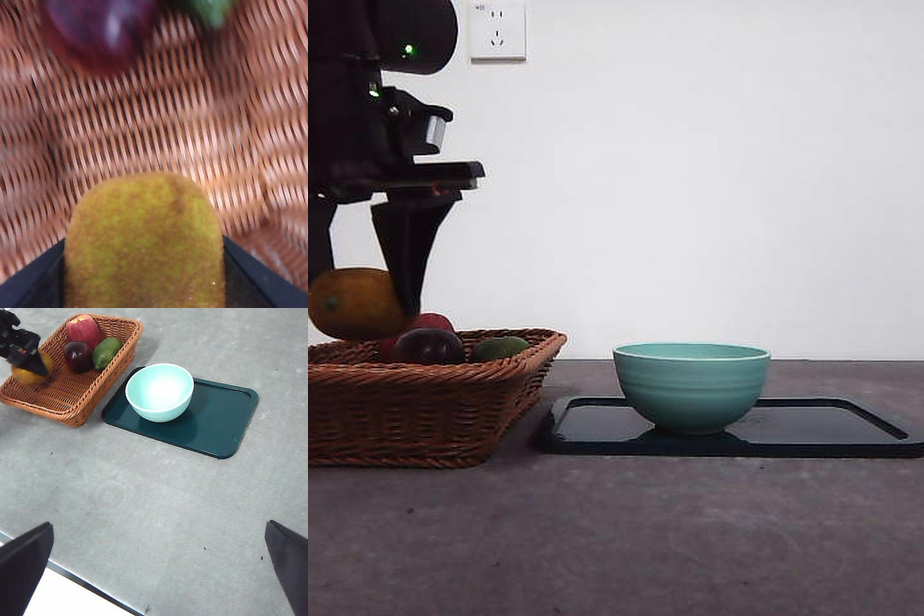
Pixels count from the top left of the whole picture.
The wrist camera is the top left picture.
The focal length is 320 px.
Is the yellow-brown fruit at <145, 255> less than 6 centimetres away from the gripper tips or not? yes
